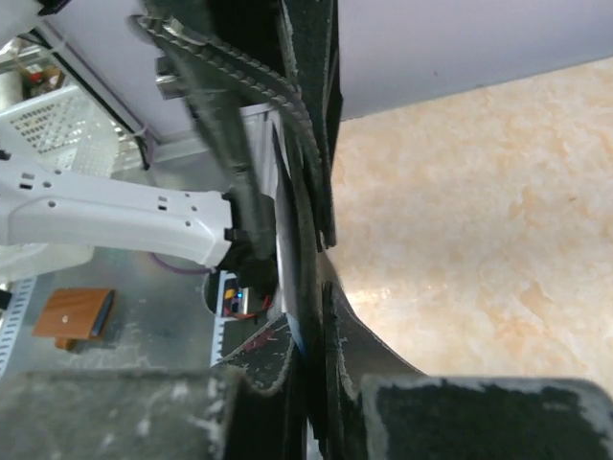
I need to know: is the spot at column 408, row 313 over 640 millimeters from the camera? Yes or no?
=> no
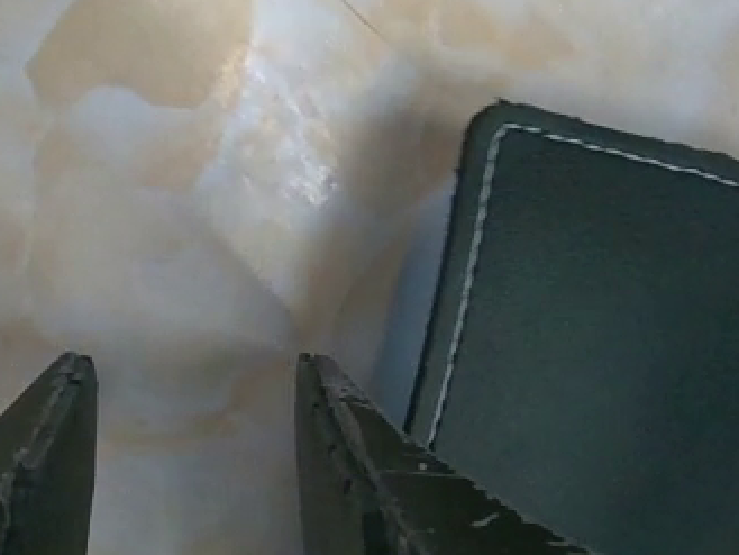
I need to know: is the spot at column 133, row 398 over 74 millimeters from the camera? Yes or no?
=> yes
